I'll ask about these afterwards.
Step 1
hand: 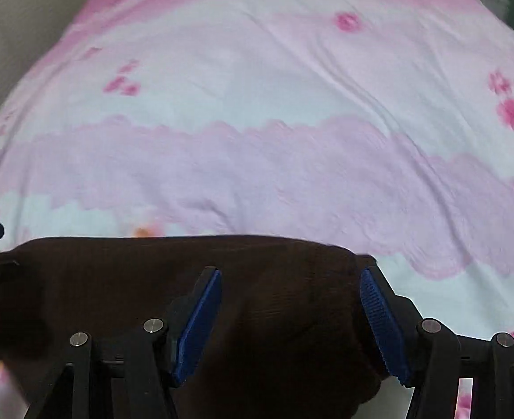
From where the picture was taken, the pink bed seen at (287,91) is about 28.4 cm away.
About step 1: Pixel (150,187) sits 27.9 cm from the camera.
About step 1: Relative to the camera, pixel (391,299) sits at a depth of 8.3 cm.
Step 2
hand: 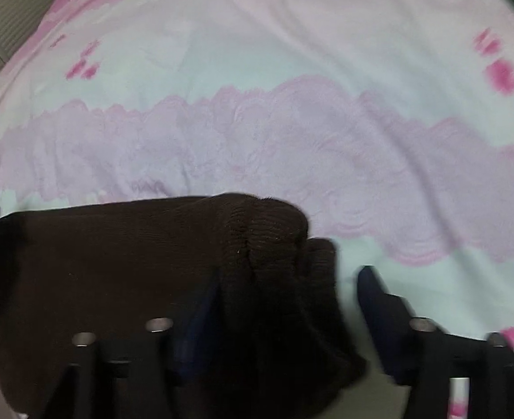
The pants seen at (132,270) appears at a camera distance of 15.4 cm.
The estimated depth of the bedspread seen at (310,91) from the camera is 20.5 cm.
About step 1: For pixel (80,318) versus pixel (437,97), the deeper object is pixel (437,97).
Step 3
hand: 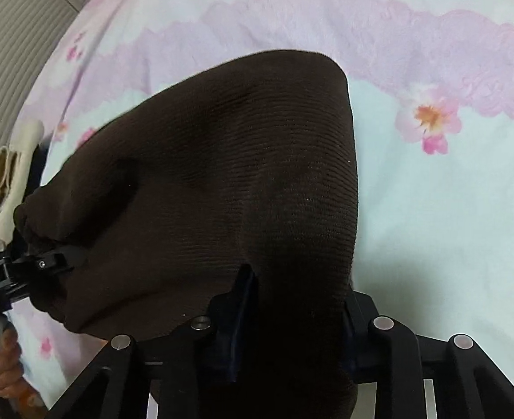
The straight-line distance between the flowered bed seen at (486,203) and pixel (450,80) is 10.4 cm.
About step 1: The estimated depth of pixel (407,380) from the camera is 5.7 cm.
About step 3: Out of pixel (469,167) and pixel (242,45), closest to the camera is pixel (469,167).
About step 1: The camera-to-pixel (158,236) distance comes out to 25.6 cm.
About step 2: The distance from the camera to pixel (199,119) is 23.3 cm.
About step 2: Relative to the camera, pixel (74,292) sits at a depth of 16.6 cm.
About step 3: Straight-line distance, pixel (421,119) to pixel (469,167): 5.1 cm.
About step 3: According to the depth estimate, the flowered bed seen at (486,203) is 14.1 cm from the camera.
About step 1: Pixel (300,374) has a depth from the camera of 13.0 cm.
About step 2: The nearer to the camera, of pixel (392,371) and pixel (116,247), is pixel (392,371).
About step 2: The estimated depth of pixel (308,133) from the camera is 19.5 cm.
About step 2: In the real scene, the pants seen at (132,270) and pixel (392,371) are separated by 14.7 cm, point to point.
